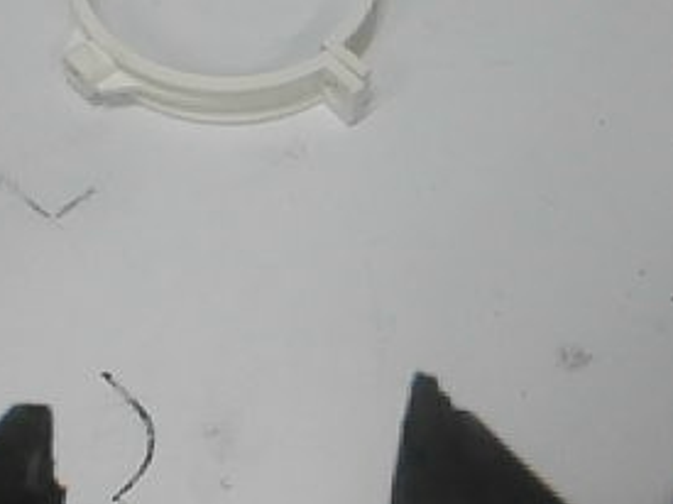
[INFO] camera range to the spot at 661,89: 44.6 cm
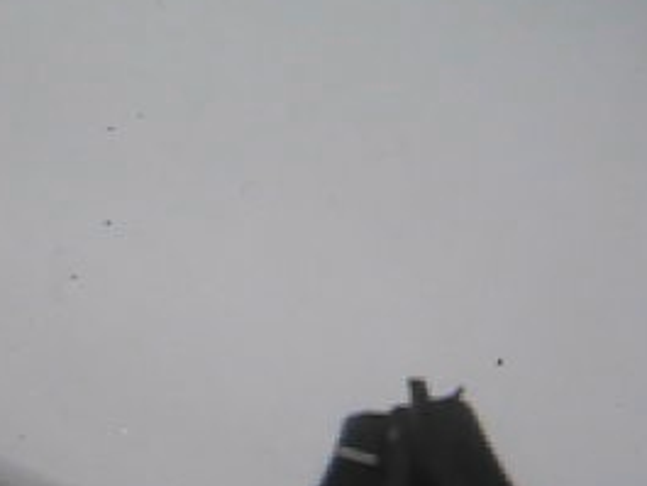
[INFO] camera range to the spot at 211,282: 34.2 cm
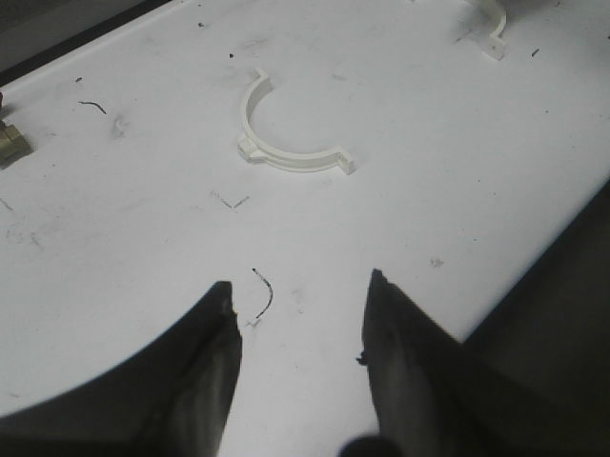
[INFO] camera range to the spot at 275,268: 37.9 cm
